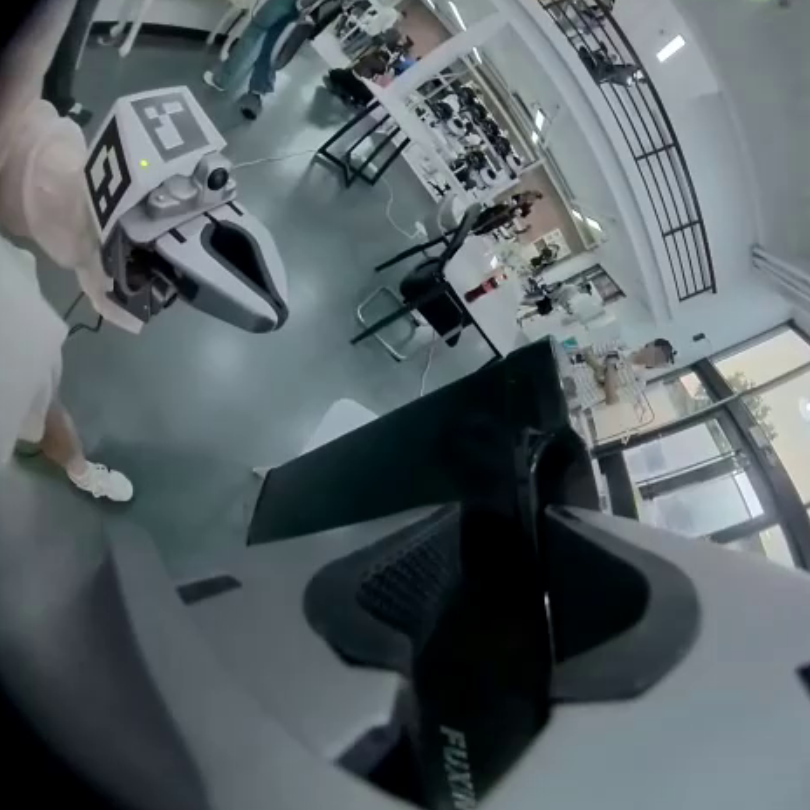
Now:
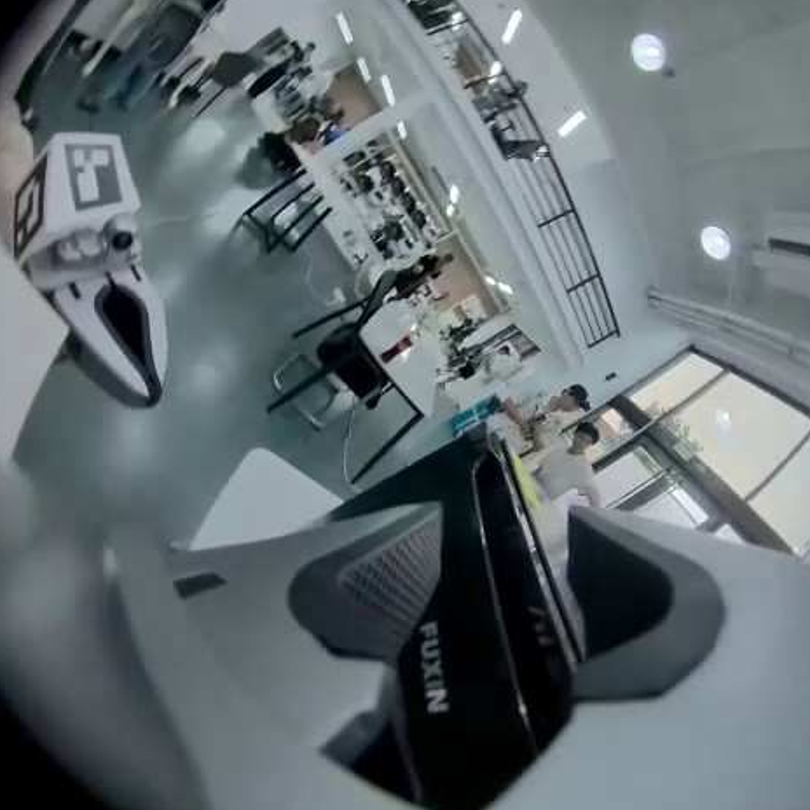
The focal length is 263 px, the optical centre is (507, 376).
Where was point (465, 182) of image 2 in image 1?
[551, 108]
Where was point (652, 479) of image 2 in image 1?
[718, 457]
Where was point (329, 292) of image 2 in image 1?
[410, 224]
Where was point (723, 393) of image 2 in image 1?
out of view
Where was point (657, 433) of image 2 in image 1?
[735, 409]
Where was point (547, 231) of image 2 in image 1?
[645, 165]
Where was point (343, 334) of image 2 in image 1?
[425, 270]
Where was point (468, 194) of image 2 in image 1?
[555, 121]
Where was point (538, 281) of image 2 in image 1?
[632, 220]
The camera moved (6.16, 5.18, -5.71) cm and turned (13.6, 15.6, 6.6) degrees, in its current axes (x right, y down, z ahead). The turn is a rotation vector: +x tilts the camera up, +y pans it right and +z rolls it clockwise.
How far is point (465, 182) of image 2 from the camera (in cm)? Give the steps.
In image 1: (551, 108)
Lens distortion: too large to triangulate
Depth by eye ~ 402.8 cm
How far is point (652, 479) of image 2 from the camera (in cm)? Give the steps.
In image 1: (718, 457)
Lens distortion: too large to triangulate
Depth by eye ~ 301.9 cm
